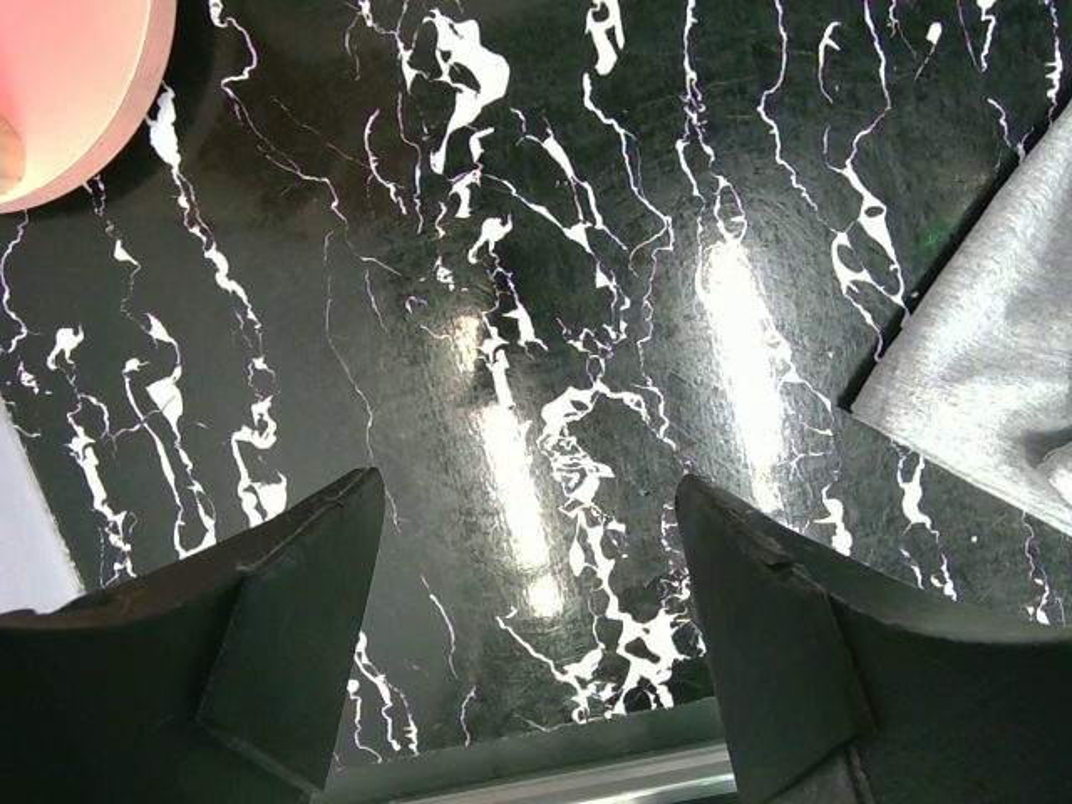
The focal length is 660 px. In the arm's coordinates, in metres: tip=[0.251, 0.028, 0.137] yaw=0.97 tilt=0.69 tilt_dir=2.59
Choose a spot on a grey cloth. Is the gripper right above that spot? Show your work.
Grey cloth: pixel (968, 386)
Going straight down, the gripper lands at: (545, 400)
Error right in the picture: about 0.162 m
Error up in the picture: about 0.013 m
Picture right, in the arm's axes = (cos(yaw), sin(yaw)) = (cos(0.97), sin(0.97)) = (0.565, 0.825)
Picture up, in the arm's axes = (-sin(yaw), cos(yaw)) = (-0.825, 0.565)
Move = error right * picture right + error up * picture up = 0.162 * (0.565, 0.825) + 0.013 * (-0.825, 0.565) = (0.081, 0.141) m
New position = tip + move = (0.251, 0.028) + (0.081, 0.141) = (0.332, 0.169) m
Length of the move = sqrt(0.081^2 + 0.141^2) = 0.163 m
Lined up (within 0.02 m)? 0.163 >= 0.02, so no
